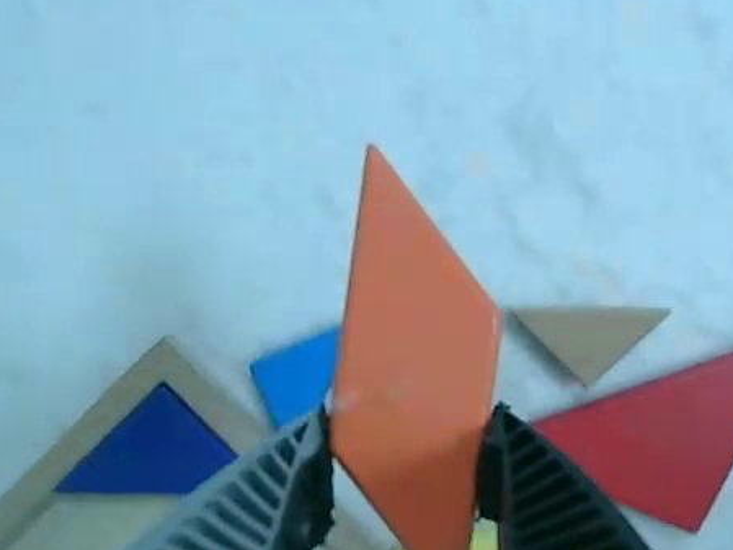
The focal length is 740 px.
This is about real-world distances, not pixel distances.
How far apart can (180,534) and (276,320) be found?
138 mm

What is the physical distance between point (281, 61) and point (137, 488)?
0.14 metres

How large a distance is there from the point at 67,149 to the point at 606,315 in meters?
0.17

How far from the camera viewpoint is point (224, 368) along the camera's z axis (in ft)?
0.76

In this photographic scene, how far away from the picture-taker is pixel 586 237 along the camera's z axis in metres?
0.22

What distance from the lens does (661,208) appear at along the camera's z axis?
22.2 centimetres

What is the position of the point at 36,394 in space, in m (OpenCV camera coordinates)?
(-0.104, 0.038, 0.234)

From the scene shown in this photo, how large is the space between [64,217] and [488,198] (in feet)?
0.43

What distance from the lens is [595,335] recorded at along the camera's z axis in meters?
0.22

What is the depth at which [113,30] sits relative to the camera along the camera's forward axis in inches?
9.08

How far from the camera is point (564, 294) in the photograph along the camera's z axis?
0.737 ft

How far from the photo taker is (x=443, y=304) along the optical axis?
0.388 ft

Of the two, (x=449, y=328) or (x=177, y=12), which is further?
(x=177, y=12)

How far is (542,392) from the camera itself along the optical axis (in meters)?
0.23

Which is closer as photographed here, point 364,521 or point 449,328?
point 449,328

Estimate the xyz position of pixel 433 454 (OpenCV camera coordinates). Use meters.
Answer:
(0.011, 0.029, 0.117)
